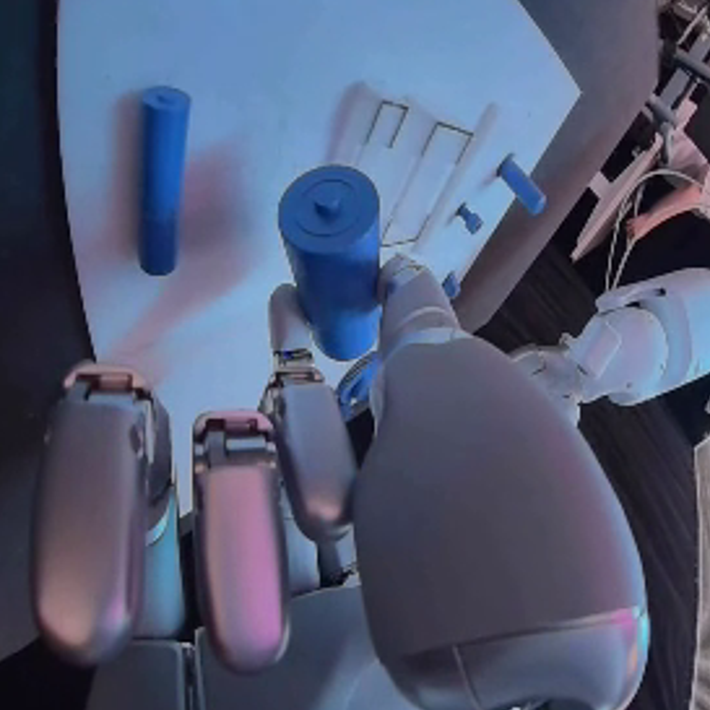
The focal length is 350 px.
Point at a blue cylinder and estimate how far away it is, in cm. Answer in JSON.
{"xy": [162, 113], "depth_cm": 7.2}
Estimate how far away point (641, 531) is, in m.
1.38
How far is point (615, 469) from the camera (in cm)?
147.8
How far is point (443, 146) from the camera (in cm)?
16.7
